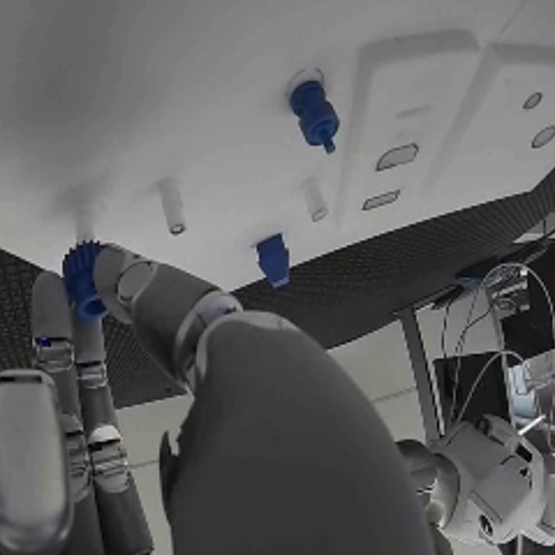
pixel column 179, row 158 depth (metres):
0.13
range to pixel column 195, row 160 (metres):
0.14
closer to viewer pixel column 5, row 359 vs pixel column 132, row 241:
pixel column 132, row 241
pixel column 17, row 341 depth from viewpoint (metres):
0.20
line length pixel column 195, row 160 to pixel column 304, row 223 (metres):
0.10
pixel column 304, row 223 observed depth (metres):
0.22
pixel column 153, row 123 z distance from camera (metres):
0.11
